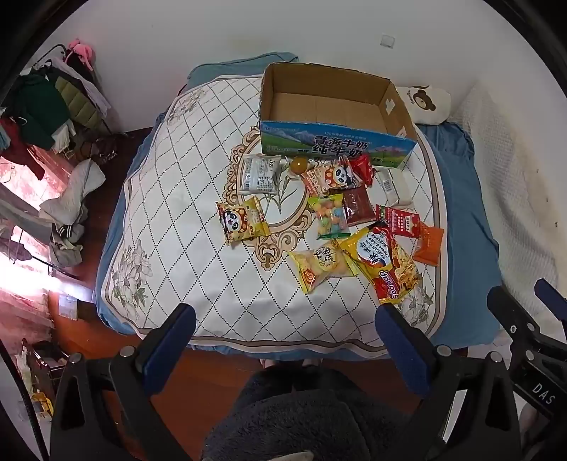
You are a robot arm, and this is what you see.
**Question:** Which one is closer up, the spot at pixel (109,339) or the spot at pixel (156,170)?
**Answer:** the spot at pixel (156,170)

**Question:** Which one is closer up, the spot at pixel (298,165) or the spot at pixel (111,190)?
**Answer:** the spot at pixel (298,165)

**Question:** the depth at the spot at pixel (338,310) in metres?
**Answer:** 0.364m

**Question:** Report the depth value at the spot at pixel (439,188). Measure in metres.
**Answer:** 0.415m

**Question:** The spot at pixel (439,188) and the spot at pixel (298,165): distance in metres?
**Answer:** 0.346m

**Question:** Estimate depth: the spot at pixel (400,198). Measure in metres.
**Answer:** 0.389m

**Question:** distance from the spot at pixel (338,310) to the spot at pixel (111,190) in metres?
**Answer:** 1.732m

